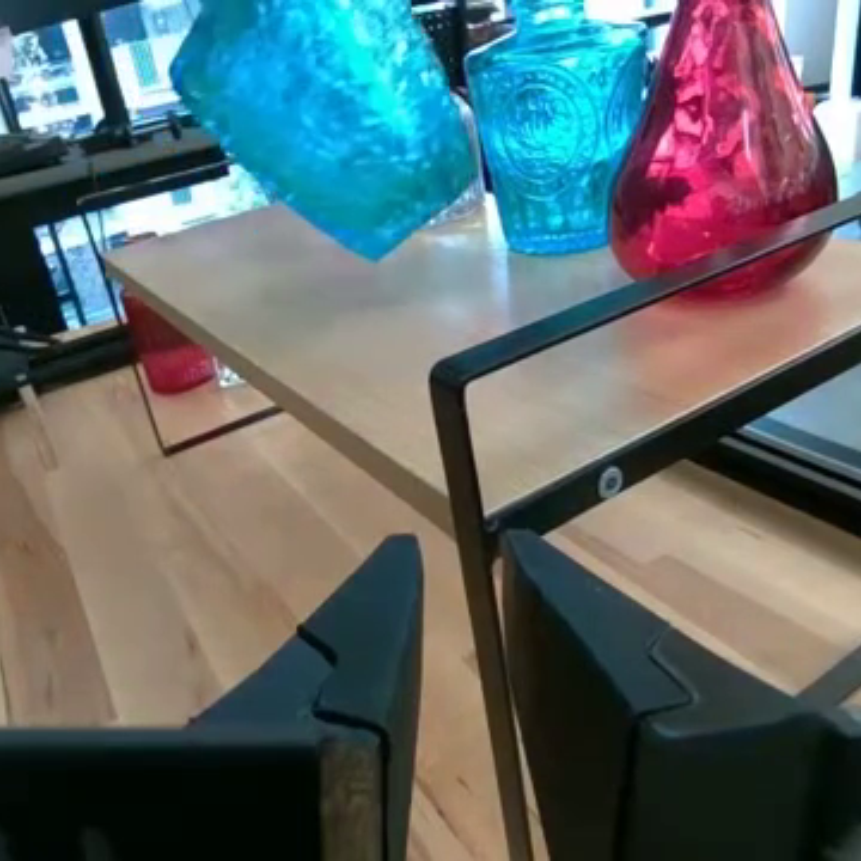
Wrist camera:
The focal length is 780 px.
> If the red vase at (725, 171) and the large teal-blue vase at (307, 75) traded places, would the red vase at (725, 171) end up to the right or left of the large teal-blue vase at (307, 75)?
Left.
> If you pull the red vase at (725, 171) toward the centre of the photo, on which side of it are you, right or left?
Left.
